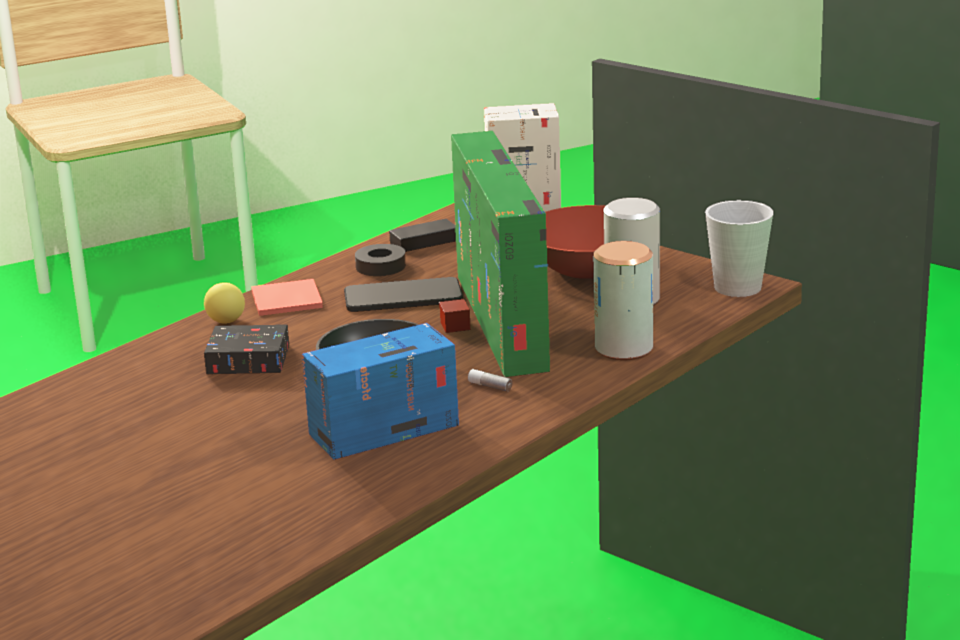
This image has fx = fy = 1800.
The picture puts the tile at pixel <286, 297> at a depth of 222 cm.
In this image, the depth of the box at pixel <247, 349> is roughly 203 cm.
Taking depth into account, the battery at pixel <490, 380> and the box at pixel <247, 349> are 28 cm apart.
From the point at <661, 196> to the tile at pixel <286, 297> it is 72 cm.
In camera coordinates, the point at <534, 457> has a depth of 187 cm.
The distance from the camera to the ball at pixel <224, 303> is 214 cm.
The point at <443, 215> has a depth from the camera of 248 cm.
